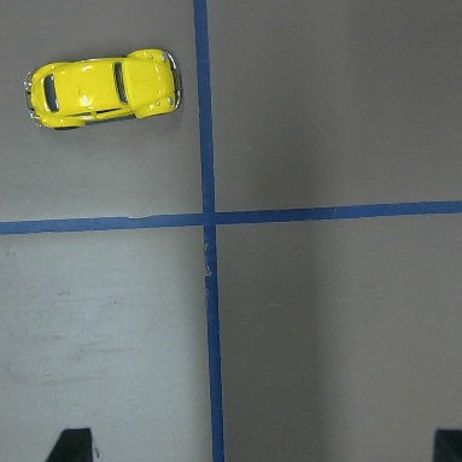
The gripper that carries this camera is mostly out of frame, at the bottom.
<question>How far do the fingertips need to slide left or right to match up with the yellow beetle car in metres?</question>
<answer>0.118 m left</answer>
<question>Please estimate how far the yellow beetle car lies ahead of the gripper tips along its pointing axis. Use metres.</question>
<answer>0.252 m</answer>
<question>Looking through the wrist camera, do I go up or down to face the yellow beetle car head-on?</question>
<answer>up</answer>
